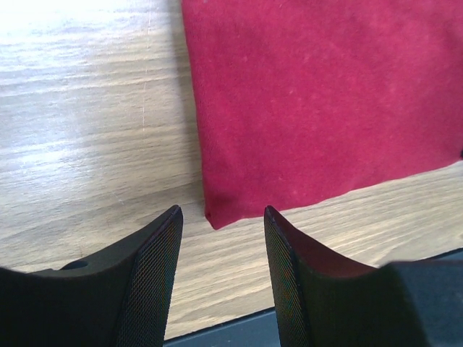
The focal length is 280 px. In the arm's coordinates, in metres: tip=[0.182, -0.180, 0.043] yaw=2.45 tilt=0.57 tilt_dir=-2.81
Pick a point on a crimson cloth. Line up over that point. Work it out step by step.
Crimson cloth: at (327, 97)
Spot straight below the gripper: (209, 192)
Gap right in the picture ≈ 0.075 m
Gap up in the picture ≈ 0.053 m
Picture right, in the arm's axes = (cos(yaw), sin(yaw)) = (cos(2.45), sin(2.45)) = (-0.770, 0.638)
Picture up, in the arm's axes = (-sin(yaw), cos(yaw)) = (-0.638, -0.770)
Move = gap right × picture right + gap up × picture up = 0.075 × (-0.770, 0.638) + 0.053 × (-0.638, -0.770) = (-0.092, 0.007) m
Target = tip + move = (0.182, -0.180) + (-0.092, 0.007) = (0.090, -0.173) m
Distance to move = √((-0.092)² + 0.007²) = 0.092 m
Already lined up (within 0.02 m)? 0.092 ≥ 0.02, so no
